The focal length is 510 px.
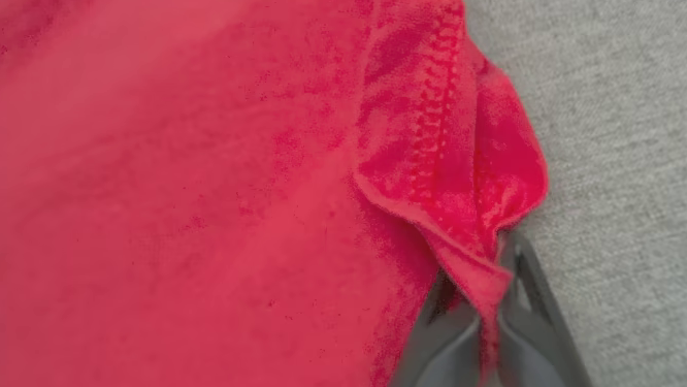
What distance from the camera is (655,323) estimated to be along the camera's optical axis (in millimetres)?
82

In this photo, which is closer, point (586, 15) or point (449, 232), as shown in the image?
point (449, 232)

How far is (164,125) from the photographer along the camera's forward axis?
138mm

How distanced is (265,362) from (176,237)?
0.126 ft

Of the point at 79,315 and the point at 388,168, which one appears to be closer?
the point at 388,168

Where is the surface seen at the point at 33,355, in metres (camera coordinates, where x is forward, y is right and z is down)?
(0.129, -0.068, 0.036)

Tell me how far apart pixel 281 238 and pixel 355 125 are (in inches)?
1.16

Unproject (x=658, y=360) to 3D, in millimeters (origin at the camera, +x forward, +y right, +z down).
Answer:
(79, 54, 30)

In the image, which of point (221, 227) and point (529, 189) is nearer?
point (529, 189)

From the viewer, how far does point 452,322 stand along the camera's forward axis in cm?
7.9

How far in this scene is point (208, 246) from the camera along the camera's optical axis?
4.90 inches

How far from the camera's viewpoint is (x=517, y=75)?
119 mm

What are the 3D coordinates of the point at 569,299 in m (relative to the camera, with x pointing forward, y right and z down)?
(0.089, 0.042, 0.020)

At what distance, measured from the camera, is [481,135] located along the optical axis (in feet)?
0.347

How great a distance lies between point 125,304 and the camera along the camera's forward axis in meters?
0.126

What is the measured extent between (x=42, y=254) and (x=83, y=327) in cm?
2.3

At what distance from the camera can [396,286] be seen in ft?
0.334

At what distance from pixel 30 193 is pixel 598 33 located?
14.6cm

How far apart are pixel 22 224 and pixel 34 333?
28mm

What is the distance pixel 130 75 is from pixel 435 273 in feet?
0.324

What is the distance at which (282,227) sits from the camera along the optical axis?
0.386ft
